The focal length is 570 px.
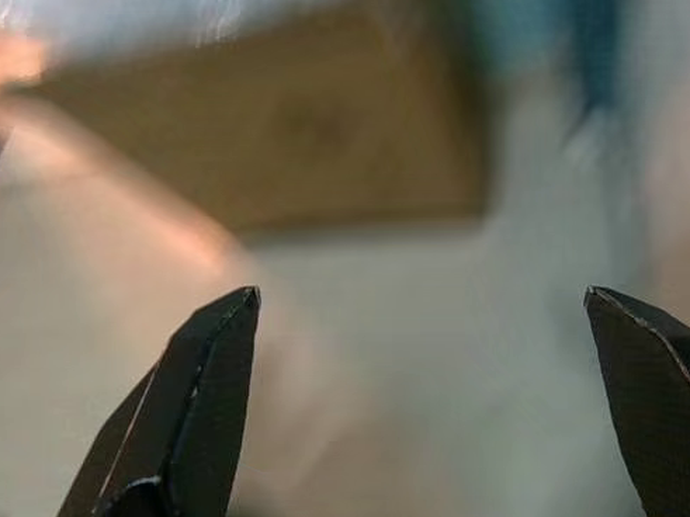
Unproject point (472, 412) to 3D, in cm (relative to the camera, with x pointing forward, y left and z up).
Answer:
(70.1, -15.8, -19.0)

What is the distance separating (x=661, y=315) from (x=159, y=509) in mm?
79

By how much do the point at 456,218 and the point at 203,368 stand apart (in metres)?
0.690

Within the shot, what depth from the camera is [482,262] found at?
740 mm

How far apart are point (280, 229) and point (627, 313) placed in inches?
28.90

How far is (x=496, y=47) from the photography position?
0.755 m

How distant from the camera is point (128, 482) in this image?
68 mm

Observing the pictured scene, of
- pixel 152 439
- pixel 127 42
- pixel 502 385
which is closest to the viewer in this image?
pixel 152 439

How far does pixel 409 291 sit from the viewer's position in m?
0.759

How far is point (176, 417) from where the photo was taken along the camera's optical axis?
0.243 ft

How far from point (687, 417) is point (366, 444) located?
0.678 metres

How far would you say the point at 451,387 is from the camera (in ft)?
2.336

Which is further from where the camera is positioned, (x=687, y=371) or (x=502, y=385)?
(x=502, y=385)

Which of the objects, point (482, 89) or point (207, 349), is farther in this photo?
point (482, 89)

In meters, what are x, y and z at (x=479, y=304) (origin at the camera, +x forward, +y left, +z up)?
(0.724, -0.174, -0.059)

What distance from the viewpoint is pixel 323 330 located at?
775 mm

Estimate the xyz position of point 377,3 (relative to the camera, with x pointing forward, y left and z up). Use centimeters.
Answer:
(41.1, -2.4, 18.9)

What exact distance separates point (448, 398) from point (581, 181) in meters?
0.333

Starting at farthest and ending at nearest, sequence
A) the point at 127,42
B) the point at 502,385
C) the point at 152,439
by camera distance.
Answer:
the point at 502,385 > the point at 127,42 > the point at 152,439

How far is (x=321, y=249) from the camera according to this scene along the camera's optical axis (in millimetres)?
843

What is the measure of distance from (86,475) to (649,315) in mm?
86

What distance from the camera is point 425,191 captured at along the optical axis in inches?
27.68

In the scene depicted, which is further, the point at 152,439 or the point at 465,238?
the point at 465,238
